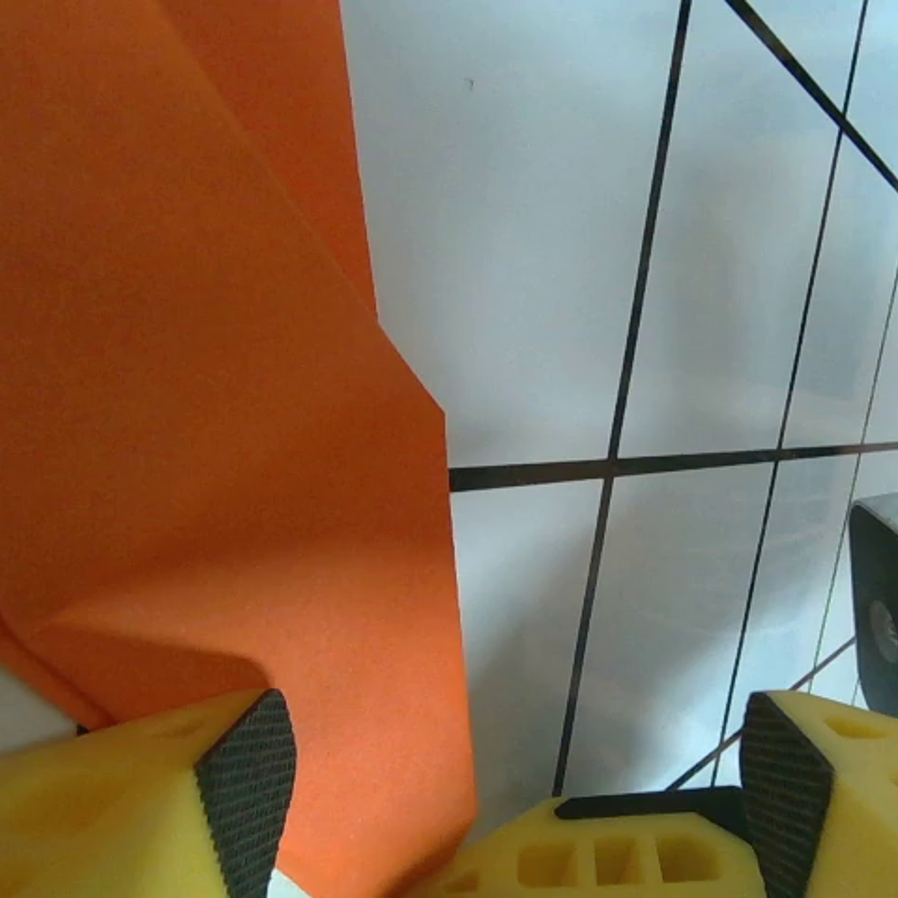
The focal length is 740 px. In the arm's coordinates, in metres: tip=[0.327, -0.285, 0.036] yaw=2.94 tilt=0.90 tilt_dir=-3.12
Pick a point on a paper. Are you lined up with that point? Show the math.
Paper: at (135, 375)
Going straight down, the gripper lands at: (391, 660)
Offset right in the picture ≈ -0.029 m
Offset up in the picture ≈ 0.046 m
Picture right, in the arm's axes = (cos(yaw), sin(yaw)) = (cos(2.94), sin(2.94)) = (-0.980, 0.200)
Picture up, in the arm's axes = (-sin(yaw), cos(yaw)) = (-0.200, -0.980)
Move = offset right × picture right + offset up × picture up = -0.029 × (-0.980, 0.200) + 0.046 × (-0.200, -0.980) = (0.019, -0.051) m
Goal = tip + move = (0.327, -0.285) + (0.019, -0.051) = (0.346, -0.336) m
Distance to move = √(0.019² + (-0.051)²) = 0.054 m
Lined up (within 0.02 m)? 0.054 ≥ 0.02, so no
